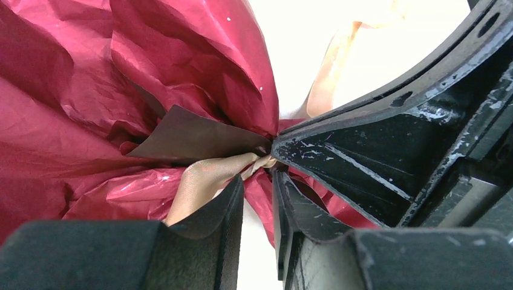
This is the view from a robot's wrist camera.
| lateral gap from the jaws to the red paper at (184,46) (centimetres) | left 4.1 |
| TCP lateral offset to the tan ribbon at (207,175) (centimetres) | left 3.0 |
